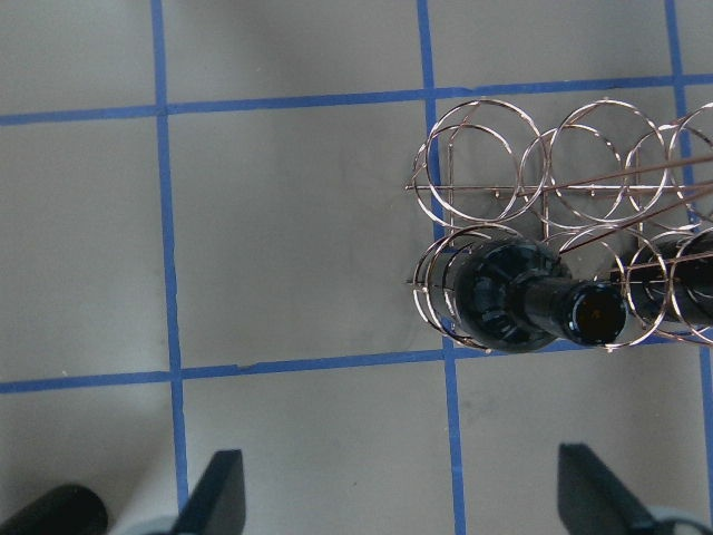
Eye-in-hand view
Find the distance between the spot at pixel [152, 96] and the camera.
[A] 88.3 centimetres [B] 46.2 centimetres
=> B
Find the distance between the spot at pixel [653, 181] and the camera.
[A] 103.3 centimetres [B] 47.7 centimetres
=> B
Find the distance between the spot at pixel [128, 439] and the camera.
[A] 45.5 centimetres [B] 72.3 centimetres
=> A
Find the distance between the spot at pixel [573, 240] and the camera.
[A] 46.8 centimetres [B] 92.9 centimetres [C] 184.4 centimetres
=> A
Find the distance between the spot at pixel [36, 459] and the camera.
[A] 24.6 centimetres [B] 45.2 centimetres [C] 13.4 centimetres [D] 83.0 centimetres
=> B
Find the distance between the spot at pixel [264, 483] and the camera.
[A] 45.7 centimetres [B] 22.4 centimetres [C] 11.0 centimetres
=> A
